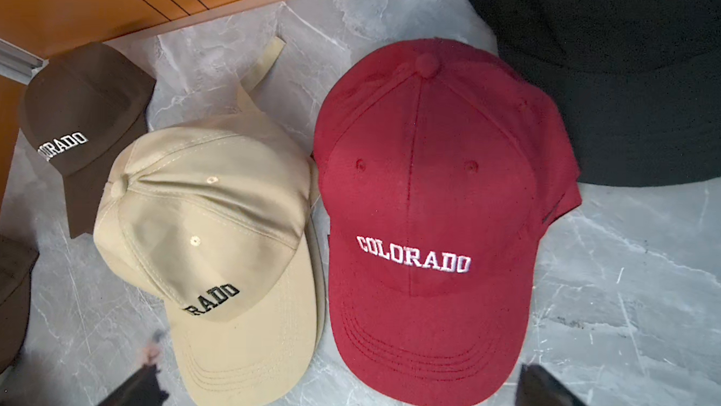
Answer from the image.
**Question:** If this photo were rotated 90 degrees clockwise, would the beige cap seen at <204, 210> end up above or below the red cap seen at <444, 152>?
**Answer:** above

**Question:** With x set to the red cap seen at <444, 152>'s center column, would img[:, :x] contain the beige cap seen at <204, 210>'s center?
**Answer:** yes

